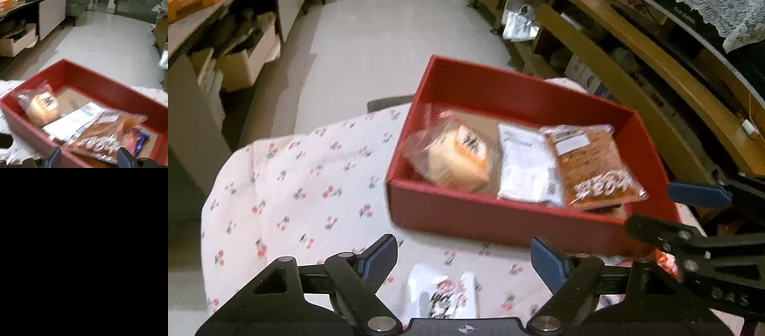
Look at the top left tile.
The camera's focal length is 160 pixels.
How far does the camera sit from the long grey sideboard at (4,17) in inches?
23.5 inches
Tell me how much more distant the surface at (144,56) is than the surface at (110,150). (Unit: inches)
41.3 inches
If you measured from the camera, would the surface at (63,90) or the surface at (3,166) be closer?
The surface at (3,166)
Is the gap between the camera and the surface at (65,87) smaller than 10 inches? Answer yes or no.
No
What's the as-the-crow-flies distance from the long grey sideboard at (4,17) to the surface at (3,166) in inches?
27.1 inches
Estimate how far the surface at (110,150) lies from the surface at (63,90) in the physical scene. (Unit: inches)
8.7 inches
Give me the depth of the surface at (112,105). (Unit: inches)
13.8 inches
